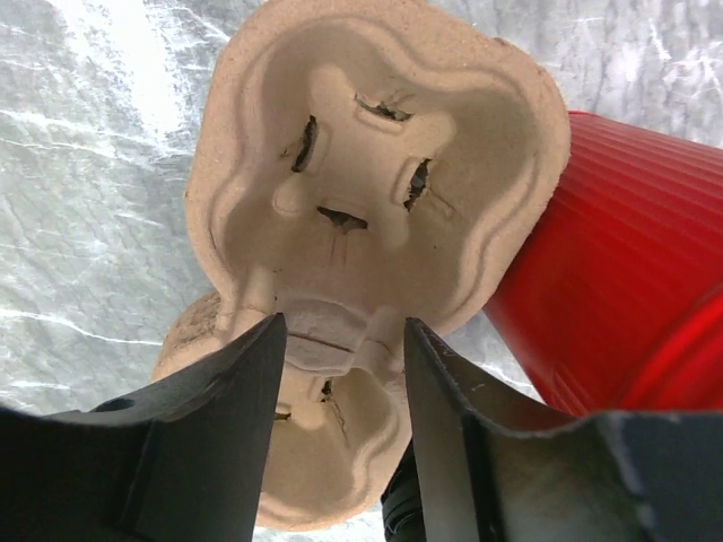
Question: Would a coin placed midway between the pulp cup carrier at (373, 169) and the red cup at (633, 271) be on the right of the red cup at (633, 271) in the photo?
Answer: no

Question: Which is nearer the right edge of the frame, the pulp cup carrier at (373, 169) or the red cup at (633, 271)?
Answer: the red cup

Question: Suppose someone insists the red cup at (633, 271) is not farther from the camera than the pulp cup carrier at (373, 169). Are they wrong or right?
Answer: right

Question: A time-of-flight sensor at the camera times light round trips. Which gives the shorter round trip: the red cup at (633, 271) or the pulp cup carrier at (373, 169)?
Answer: the red cup

